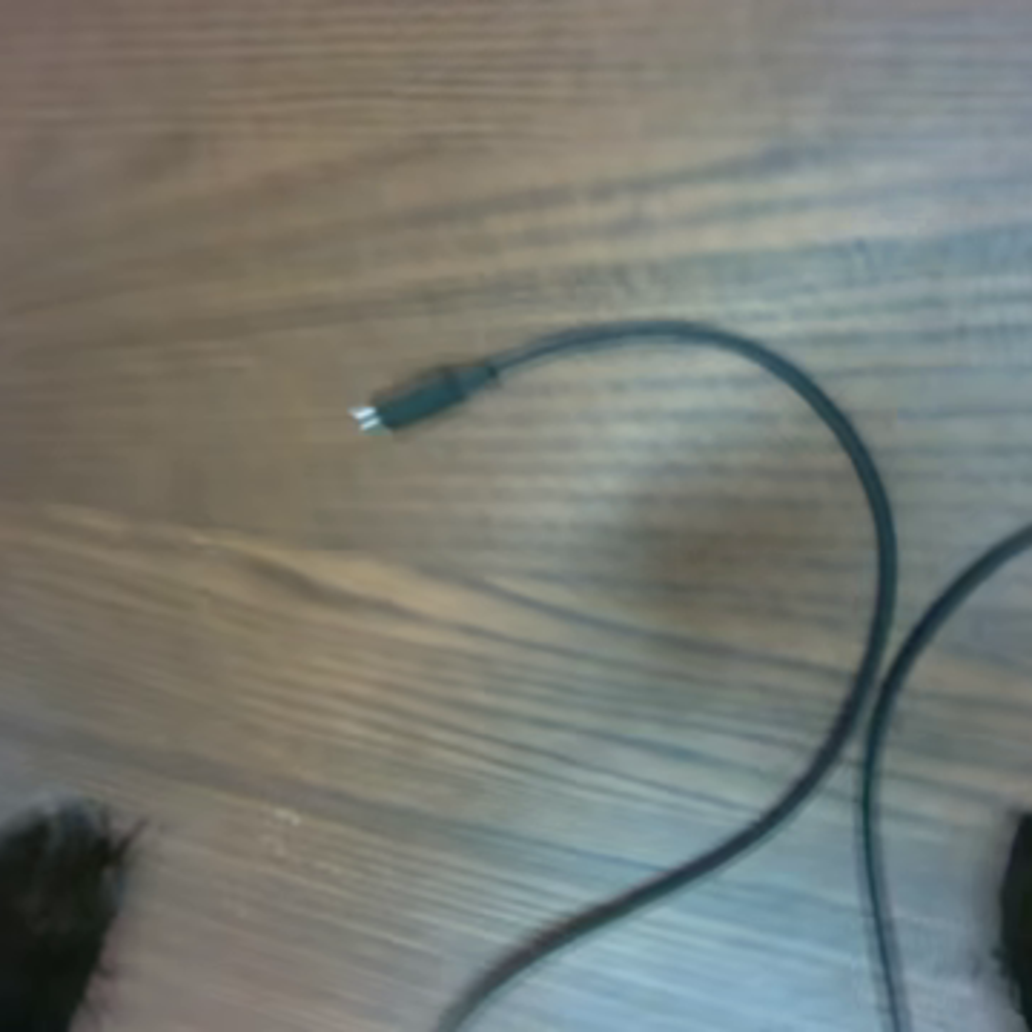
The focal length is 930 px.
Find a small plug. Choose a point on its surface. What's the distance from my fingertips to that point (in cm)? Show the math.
Where the fingertips would meet: at (565, 853), depth ≈ 9.5 cm
Small plug: at (440, 388), depth ≈ 26.2 cm
Forward = object depth - fingertip depth = 26.2 - 9.5 = 16.7 cm
Right of the fingertips ≈ -3.6 cm
Down from the fingertips ≈ -6.9 cm
Total distance = √(forward² + right² + down²) = √(16.7² + (-3.6)² + (-6.9)²) = 18.4 cm
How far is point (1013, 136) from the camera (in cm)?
21.8
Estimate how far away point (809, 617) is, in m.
0.240
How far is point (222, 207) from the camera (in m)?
0.278
